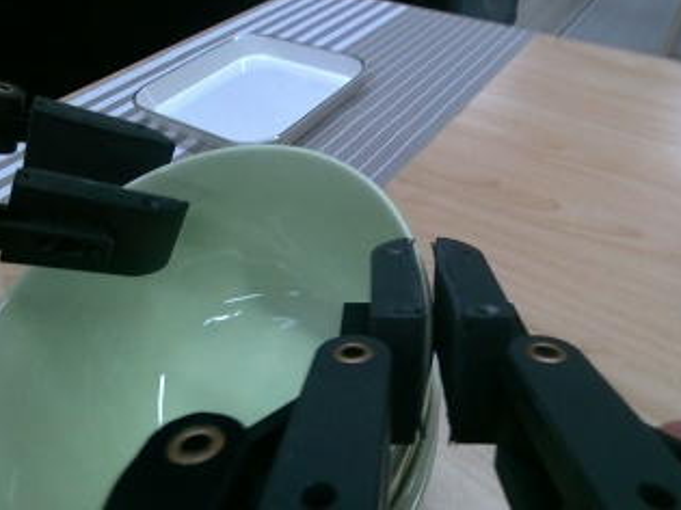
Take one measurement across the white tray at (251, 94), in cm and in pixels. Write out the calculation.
True size ≈ 17.6 cm
Opposite edges: (141, 89), (355, 89)
Size in pixels = 355 − 141 = 214 px
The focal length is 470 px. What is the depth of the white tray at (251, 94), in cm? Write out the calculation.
Depth = focal length × true size ÷ size in pixels = 470 × 17.6 ÷ 214 = 38.7 cm
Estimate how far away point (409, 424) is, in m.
0.078
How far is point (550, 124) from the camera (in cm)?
35.9
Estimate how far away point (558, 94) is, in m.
0.390
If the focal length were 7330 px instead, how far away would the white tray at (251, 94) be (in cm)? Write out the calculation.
Depth = focal length × true size ÷ size in pixels = 7330 × 17.6 ÷ 214 = 602.8 cm
